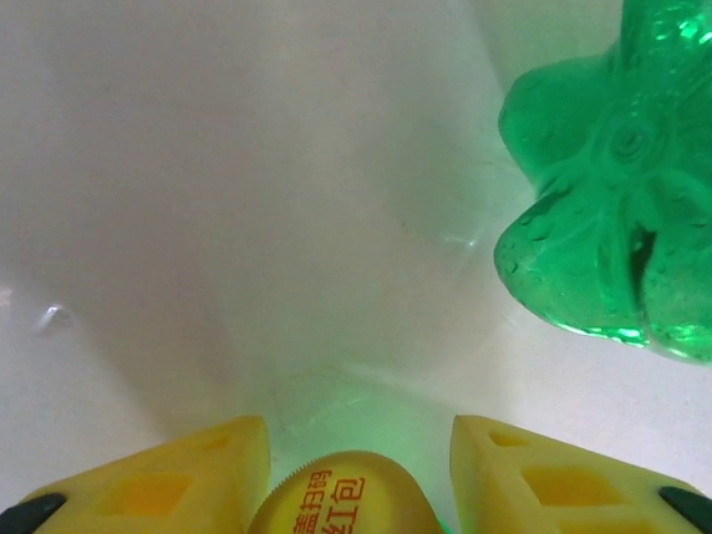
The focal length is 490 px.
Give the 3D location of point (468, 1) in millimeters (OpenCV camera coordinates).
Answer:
(19, -44, 80)

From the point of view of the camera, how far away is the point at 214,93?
7.2 cm

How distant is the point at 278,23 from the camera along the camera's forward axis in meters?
0.07

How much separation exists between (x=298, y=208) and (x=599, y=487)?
61mm

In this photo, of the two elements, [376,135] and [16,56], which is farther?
[376,135]

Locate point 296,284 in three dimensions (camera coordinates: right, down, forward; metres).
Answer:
(-0.011, 0.003, 0.088)

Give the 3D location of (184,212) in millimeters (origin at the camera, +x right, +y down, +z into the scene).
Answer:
(-27, -9, 77)

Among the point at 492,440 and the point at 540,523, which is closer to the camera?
the point at 540,523

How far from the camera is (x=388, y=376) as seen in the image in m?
0.10

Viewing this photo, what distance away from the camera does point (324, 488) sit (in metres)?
0.07

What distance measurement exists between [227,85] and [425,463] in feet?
0.30

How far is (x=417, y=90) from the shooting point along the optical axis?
0.08m

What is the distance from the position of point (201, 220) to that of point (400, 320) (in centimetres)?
4.3

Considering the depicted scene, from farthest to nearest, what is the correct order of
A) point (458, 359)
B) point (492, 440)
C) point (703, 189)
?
point (458, 359) > point (492, 440) > point (703, 189)

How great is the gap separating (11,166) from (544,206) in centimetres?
7.6

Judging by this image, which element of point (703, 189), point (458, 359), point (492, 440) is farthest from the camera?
point (458, 359)

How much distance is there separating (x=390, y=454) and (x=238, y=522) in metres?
0.04

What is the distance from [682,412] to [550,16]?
0.411ft

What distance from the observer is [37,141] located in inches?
2.61

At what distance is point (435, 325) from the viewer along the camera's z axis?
102 millimetres

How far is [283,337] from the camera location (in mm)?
91

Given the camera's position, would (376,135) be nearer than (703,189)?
No

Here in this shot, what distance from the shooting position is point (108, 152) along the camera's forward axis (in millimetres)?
70
